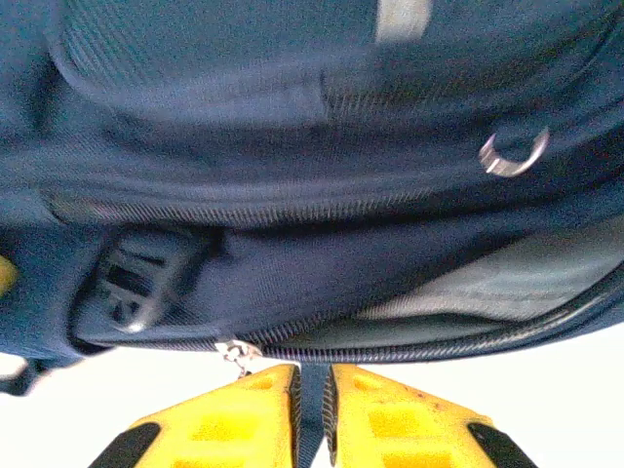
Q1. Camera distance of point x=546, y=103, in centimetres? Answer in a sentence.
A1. The z-distance from the camera to point x=546, y=103 is 9.0 cm.

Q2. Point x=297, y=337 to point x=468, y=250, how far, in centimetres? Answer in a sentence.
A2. The actual distance between point x=297, y=337 and point x=468, y=250 is close to 5.7 cm.

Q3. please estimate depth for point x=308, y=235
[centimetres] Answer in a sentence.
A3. The depth at point x=308, y=235 is 11.5 cm.

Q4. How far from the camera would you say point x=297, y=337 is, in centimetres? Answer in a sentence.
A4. In this image, the depth of point x=297, y=337 is roughly 12.0 cm.

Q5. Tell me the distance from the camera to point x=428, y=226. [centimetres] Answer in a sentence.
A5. The depth at point x=428, y=226 is 10.6 cm.

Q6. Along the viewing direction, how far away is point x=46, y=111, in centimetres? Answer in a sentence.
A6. From the viewpoint of this photo, point x=46, y=111 is 11.5 cm away.

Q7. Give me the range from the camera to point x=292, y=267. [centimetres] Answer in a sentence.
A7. The distance from the camera to point x=292, y=267 is 11.1 cm.

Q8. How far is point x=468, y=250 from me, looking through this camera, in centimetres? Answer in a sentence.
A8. Point x=468, y=250 appears at a camera distance of 10.7 cm.

